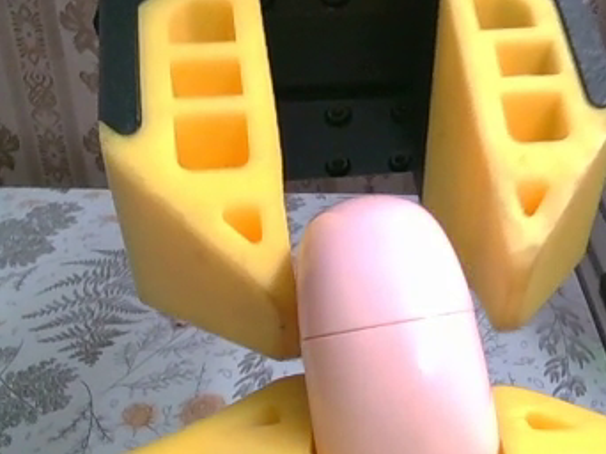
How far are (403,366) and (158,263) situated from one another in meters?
0.05

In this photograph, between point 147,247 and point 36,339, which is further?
point 36,339

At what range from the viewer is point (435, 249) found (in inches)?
3.09

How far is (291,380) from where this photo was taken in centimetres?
9.2

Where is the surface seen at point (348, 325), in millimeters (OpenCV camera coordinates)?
(5, 10, 73)

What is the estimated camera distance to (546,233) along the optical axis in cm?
9.6

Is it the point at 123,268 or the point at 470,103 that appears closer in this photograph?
the point at 470,103

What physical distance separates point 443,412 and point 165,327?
47.3cm

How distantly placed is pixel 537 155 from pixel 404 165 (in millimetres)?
73

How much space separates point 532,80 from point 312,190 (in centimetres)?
62.0

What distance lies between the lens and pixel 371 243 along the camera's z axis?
78mm

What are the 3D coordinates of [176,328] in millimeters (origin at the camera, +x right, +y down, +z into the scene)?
(-89, 72, 522)

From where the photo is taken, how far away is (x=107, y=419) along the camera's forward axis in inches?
17.54

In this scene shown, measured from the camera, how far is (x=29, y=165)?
0.82 meters

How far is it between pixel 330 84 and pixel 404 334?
100 millimetres

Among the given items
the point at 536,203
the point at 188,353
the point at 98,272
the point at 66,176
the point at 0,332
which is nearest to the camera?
the point at 536,203

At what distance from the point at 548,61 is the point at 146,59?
67 mm

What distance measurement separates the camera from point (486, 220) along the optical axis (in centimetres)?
10.5

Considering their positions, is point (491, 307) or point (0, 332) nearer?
point (491, 307)

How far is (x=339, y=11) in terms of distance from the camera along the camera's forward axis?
14.6 cm

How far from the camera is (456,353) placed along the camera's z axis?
7.1cm

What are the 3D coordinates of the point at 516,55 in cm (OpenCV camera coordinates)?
(3.7, -3.0, 11.4)

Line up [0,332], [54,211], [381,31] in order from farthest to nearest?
[54,211]
[0,332]
[381,31]
